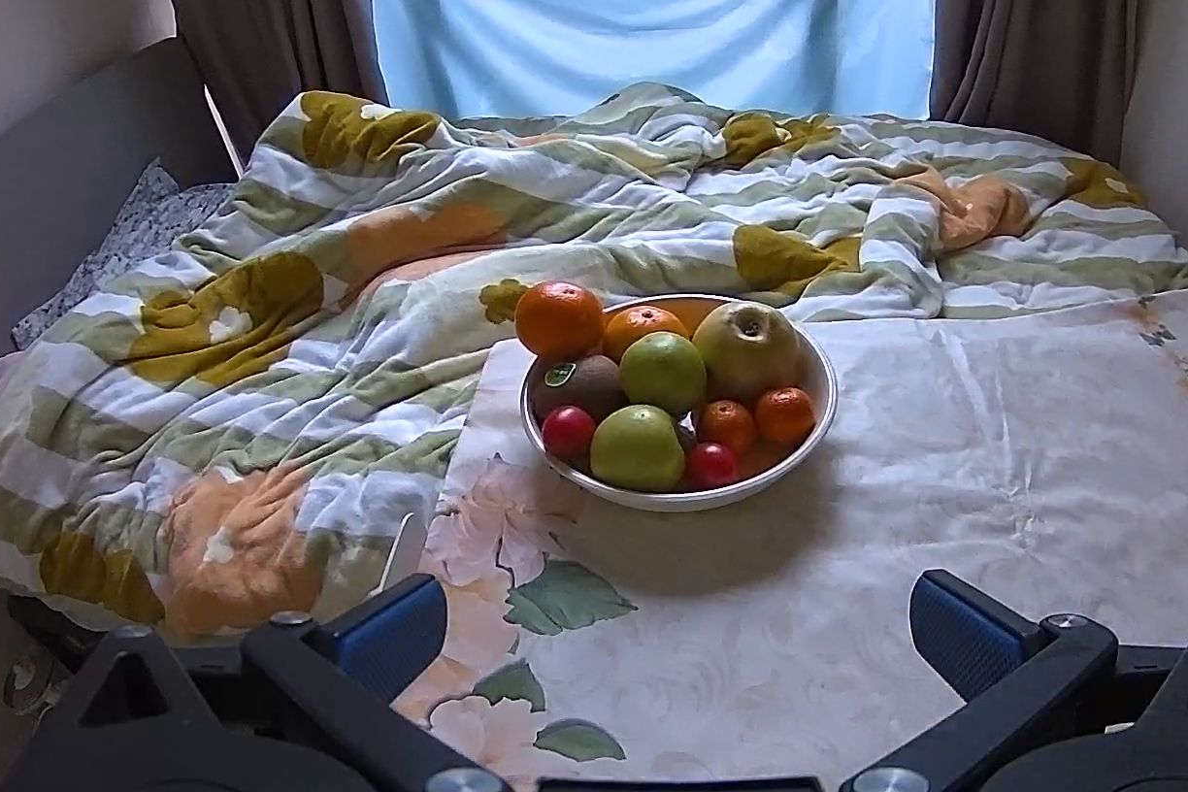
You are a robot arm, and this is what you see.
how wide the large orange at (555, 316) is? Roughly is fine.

6 cm

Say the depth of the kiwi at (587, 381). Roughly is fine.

43 cm

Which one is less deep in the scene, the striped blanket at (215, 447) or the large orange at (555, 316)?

The large orange

